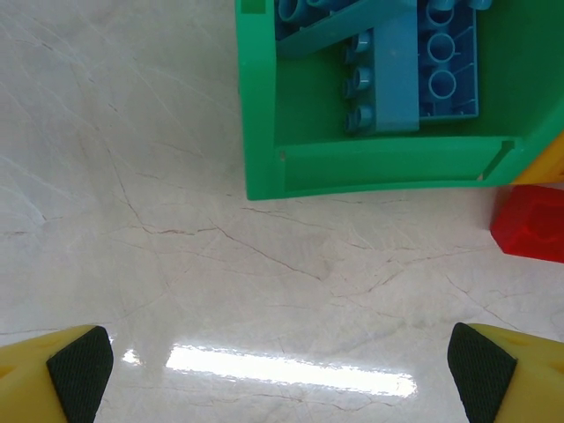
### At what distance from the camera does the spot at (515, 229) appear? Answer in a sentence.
Looking through the camera, the spot at (515, 229) is about 17.6 cm away.

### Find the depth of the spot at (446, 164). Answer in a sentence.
The spot at (446, 164) appears at a camera distance of 14.2 cm.

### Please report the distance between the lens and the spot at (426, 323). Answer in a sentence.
The distance between the lens and the spot at (426, 323) is 19.0 cm.

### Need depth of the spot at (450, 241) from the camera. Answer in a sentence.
The z-distance from the camera to the spot at (450, 241) is 18.8 cm.

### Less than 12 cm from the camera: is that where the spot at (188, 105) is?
no

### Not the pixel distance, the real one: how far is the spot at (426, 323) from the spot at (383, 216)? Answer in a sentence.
Between the spot at (426, 323) and the spot at (383, 216), the distance is 6.6 cm.

